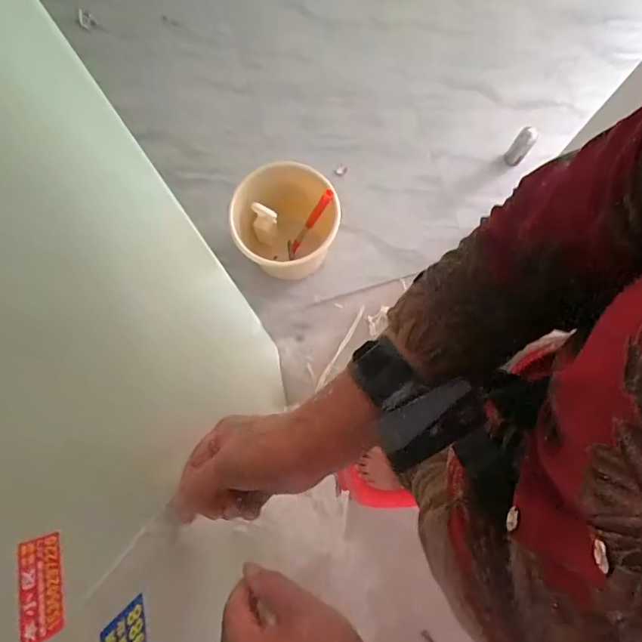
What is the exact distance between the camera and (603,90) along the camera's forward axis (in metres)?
2.047

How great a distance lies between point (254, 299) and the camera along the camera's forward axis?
5.688ft

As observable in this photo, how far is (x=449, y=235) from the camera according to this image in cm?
172.9

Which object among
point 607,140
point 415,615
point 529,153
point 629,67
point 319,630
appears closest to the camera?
point 607,140

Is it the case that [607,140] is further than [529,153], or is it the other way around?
[529,153]

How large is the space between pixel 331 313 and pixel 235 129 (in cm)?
81.8

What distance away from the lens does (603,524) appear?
7.19 inches

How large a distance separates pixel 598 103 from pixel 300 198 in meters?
1.423

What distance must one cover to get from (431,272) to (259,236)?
143.1 cm

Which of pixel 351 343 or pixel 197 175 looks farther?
pixel 197 175

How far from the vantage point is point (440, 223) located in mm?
1755

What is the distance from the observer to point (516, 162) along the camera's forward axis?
1855mm

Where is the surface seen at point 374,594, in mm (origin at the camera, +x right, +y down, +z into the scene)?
(183, 937, 1637)

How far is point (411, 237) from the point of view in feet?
5.814

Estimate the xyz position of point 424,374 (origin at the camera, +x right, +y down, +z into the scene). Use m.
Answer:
(0.068, 0.035, 0.315)

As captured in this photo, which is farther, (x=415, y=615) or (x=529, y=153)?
(x=529, y=153)

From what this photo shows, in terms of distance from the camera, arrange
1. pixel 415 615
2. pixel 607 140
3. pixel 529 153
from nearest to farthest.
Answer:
pixel 607 140 < pixel 415 615 < pixel 529 153

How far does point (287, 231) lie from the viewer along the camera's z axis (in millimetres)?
1723

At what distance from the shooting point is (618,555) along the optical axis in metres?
0.174

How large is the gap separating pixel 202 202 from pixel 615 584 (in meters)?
1.936

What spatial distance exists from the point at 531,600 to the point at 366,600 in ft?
5.342

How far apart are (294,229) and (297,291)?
228 millimetres

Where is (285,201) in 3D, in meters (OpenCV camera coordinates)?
(-0.119, -0.407, 1.622)
